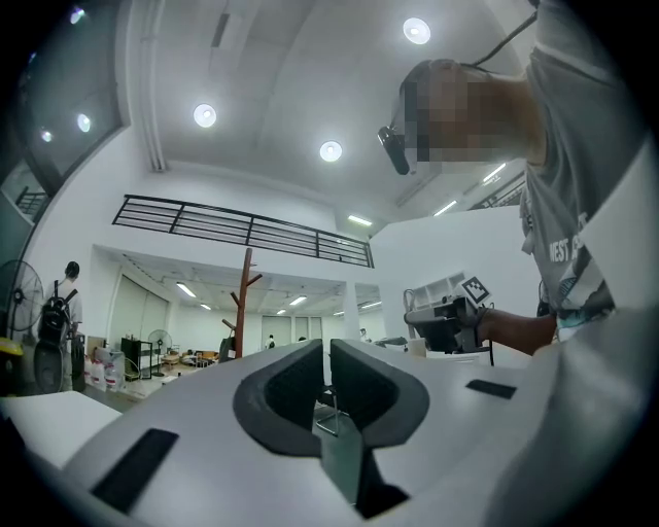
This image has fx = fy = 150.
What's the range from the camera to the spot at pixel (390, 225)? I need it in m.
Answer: Somewhere near 3.659 meters.
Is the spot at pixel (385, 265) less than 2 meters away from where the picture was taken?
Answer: no
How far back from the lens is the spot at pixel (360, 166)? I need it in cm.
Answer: About 434.3 centimeters.
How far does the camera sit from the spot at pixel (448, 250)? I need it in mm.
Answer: The depth is 2291 millimeters.
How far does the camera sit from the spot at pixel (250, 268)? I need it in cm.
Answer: Estimated at 254.1 centimeters.
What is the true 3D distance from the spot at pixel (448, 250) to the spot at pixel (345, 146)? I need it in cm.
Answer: 376.8 centimeters or so.
